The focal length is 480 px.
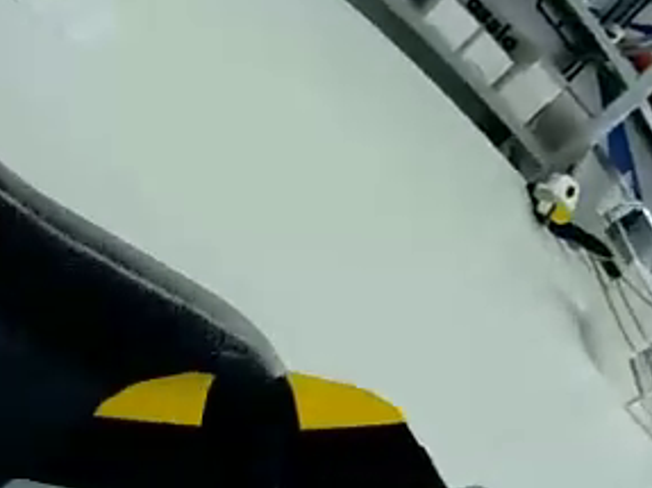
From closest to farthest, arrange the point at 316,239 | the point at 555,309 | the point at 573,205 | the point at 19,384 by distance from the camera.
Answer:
the point at 19,384 < the point at 316,239 < the point at 555,309 < the point at 573,205

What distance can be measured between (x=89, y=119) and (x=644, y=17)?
115.15 inches

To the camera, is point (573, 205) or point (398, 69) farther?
point (573, 205)

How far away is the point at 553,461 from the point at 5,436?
39.8cm

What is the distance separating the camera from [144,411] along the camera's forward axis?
0.296 ft

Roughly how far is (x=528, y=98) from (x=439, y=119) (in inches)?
68.68

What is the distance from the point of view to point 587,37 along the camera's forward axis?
86.99 inches

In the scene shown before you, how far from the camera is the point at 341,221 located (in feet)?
1.012

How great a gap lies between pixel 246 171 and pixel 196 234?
0.066 m

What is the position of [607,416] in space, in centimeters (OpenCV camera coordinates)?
(37.9, 24.2, 53.1)

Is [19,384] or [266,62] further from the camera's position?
[266,62]

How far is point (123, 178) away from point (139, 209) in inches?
0.67

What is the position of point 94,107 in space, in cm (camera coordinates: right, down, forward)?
(-10.9, -6.3, 20.2)

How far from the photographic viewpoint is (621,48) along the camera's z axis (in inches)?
82.34

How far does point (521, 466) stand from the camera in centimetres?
30.9

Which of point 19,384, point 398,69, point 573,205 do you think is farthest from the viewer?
point 573,205

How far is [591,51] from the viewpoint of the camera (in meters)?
2.222

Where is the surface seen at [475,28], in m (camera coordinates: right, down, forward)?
(0.712, -0.930, 1.944)

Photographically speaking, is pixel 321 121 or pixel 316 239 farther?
pixel 321 121

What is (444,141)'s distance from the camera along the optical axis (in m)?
0.606

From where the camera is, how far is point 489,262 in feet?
1.562

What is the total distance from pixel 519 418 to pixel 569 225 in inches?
22.18

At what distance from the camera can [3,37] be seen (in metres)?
0.177
